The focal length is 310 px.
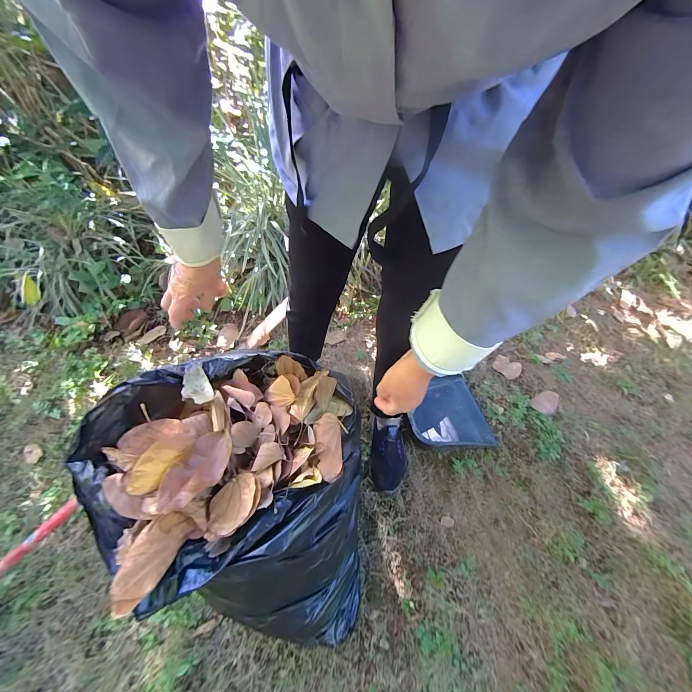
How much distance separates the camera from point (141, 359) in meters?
1.00

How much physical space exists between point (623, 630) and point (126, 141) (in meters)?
1.14

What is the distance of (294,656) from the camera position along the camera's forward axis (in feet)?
1.80

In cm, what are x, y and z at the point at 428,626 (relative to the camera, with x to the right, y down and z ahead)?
(15.8, 53.7, 59.1)

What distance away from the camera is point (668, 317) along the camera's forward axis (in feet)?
4.39

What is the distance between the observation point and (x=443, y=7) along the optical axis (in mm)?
135

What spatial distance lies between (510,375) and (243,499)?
0.99m

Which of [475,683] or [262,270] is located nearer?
[475,683]

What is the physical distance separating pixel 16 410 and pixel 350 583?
3.166 ft

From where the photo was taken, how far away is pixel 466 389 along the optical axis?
0.98 meters

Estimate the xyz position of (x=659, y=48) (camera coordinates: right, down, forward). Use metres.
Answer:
(0.146, -0.138, 0.144)

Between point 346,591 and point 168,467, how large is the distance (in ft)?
1.35

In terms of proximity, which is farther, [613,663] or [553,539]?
[553,539]

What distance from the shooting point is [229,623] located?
575 millimetres

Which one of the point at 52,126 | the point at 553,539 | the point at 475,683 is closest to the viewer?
the point at 475,683

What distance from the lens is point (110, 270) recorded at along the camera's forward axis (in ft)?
3.78

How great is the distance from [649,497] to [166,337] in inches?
60.97

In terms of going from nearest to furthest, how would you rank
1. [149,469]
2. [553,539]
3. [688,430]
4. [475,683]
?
[149,469], [475,683], [553,539], [688,430]

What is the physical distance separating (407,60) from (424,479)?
81.2 cm

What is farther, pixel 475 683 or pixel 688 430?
pixel 688 430

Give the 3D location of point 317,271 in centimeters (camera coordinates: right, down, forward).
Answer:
(-5.8, -15.0, 61.8)

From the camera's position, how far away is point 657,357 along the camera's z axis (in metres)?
1.18

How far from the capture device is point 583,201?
0.672ft
